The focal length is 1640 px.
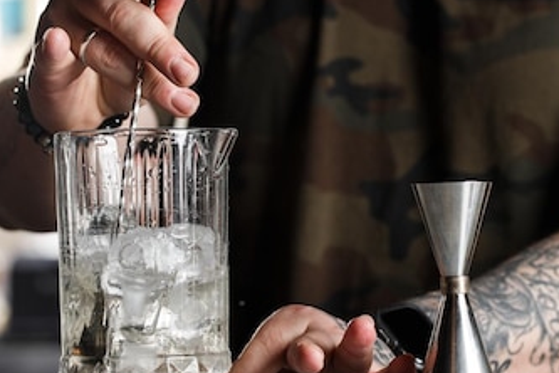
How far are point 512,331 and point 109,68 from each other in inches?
16.4

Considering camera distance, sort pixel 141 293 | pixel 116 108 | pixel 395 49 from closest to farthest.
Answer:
pixel 141 293 < pixel 116 108 < pixel 395 49

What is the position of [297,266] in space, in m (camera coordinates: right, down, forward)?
(0.02, 0.09, 1.76)

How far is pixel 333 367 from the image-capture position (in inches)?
43.7

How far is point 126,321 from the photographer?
1054 mm

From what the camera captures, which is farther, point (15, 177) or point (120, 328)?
point (15, 177)

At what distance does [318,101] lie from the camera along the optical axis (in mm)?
1785

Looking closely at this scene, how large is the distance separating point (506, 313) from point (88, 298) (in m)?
0.47

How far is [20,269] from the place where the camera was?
3.38m

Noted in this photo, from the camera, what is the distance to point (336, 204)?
5.81 ft

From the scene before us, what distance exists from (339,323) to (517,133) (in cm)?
64

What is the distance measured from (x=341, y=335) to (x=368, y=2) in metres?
0.76

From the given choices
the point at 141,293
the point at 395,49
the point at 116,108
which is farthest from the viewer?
the point at 395,49

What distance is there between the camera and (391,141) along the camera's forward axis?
1.78 meters

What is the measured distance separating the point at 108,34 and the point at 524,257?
0.44m

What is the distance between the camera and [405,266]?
5.76 feet

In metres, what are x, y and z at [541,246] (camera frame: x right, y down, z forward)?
(0.24, 0.06, 1.51)

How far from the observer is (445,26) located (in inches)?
70.3

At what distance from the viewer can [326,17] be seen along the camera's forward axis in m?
1.81

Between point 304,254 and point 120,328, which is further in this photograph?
point 304,254

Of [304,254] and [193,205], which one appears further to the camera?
[304,254]

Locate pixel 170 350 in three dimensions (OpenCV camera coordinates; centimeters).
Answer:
(-7, 10, 106)

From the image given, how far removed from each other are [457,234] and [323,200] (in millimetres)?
716
